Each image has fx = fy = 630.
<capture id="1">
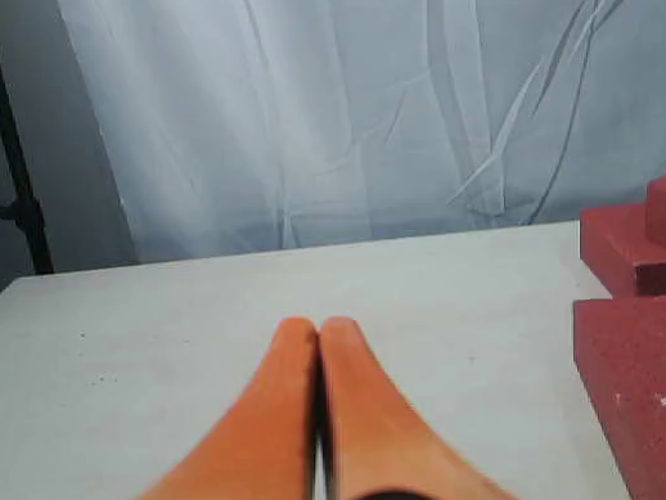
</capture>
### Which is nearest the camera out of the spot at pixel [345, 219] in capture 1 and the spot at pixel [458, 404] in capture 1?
The spot at pixel [458, 404] in capture 1

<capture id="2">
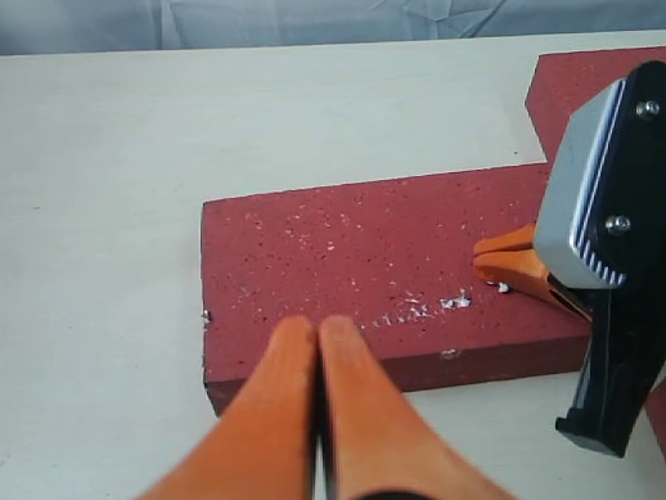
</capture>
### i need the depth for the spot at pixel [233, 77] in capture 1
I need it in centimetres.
About 70.3 cm

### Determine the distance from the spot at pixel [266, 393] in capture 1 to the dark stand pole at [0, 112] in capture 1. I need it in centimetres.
About 77.0 cm

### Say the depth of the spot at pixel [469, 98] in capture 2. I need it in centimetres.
About 52.3 cm

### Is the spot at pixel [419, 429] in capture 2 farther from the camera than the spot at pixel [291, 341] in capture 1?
No

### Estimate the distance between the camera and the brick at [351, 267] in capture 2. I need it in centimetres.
About 36.5 cm

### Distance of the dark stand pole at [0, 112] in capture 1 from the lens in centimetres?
About 73.1 cm

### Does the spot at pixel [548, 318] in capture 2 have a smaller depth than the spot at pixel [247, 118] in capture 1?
Yes

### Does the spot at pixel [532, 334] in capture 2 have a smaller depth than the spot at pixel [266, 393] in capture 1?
No

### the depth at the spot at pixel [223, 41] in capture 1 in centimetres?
About 68.6 cm

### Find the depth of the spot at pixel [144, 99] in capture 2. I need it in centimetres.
About 52.7 cm

